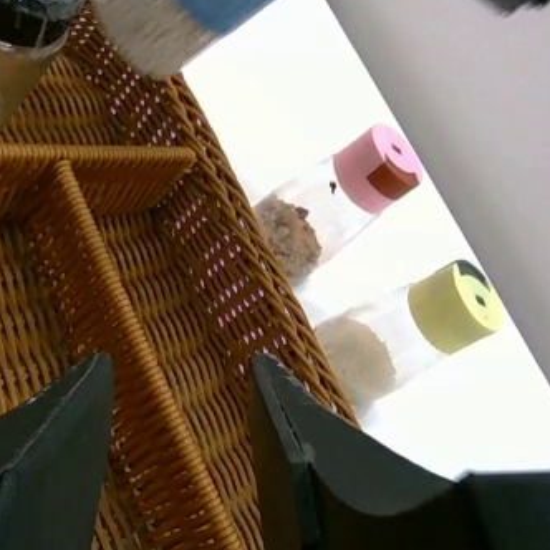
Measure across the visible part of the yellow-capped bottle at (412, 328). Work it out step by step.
Actual span ≈ 5.1 cm
Edge pixels: (390, 291), (433, 364)
Span in the image = sqrt((433 - 390)^2 + (364 - 291)^2) = 85 px
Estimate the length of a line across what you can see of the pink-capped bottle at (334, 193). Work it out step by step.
Actual span ≈ 5.1 cm
Edge pixels: (313, 167), (363, 229)
Span in the image = sqrt((363 - 313)^2 + (229 - 167)^2) = 80 px
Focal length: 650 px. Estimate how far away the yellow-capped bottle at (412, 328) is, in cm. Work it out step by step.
Depth = focal length * actual span / span in the image = 650 * 5.1 / 85 = 39.0 cm
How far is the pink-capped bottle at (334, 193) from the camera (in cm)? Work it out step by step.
Depth = focal length * actual span / span in the image = 650 * 5.1 / 80 = 41.4 cm
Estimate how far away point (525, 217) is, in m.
0.690
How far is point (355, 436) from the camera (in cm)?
9.2
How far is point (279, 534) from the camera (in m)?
0.087
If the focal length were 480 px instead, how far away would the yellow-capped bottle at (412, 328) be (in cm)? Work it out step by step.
Depth = focal length * actual span / span in the image = 480 * 5.1 / 85 = 28.8 cm
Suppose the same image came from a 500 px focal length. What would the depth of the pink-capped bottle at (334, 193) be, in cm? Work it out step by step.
Depth = focal length * actual span / span in the image = 500 * 5.1 / 80 = 31.9 cm
